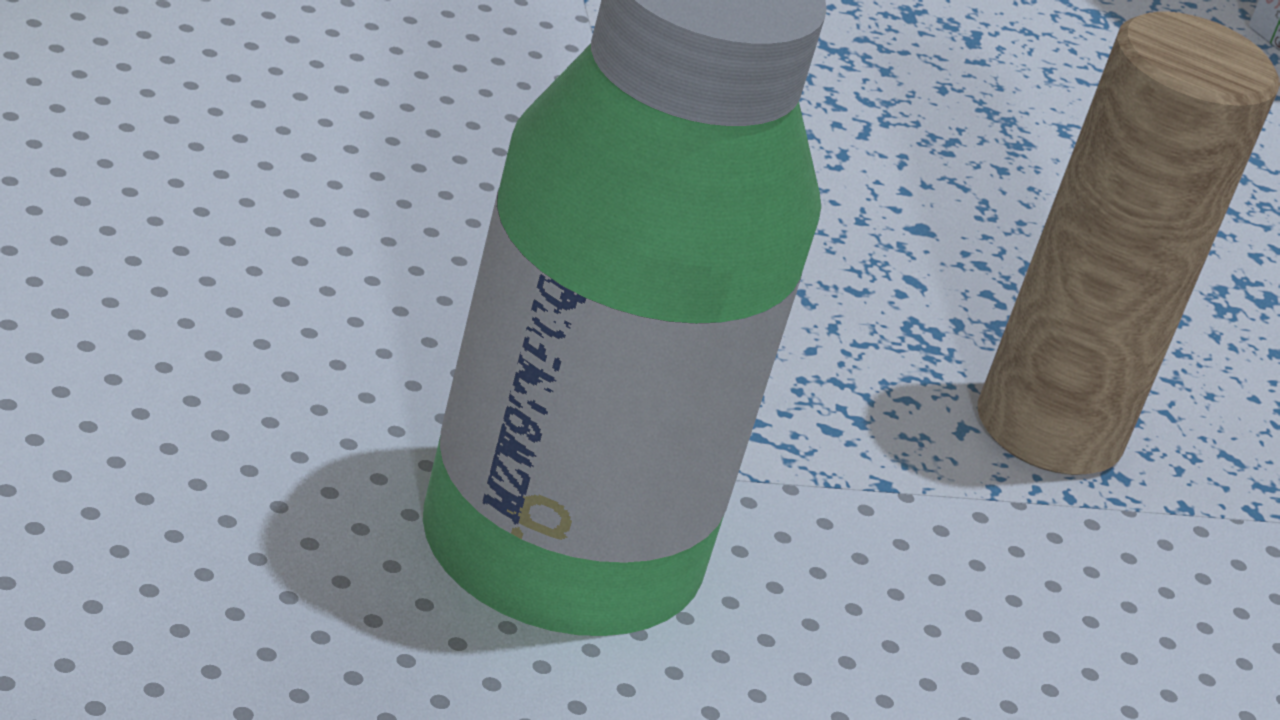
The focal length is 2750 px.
What's the as-the-crow-flies distance from the bottle at <628, 314> to the cylinder at <1126, 240>? (in mm)

105 mm

What's the distance to the bottle at <628, 314> from the camera position? (in mm)

377 mm

Give me the range from the camera to the spot at pixel <573, 176>. (in mm)

374 mm

What's the camera depth reading for the cylinder at <1126, 240>? (in mm)

444 mm

Which is nearer to us in this shot, the spot at pixel <789, 387> or the spot at pixel <696, 165>?

the spot at pixel <696, 165>

Report the point-to-point distance between the spot at pixel <710, 505> and the spot at pixel <789, 387>. (in mm)

71 mm

Judging from the image, how far is the spot at pixel <696, 165> from the spot at pixel <164, 499>? (in mm)

103 mm

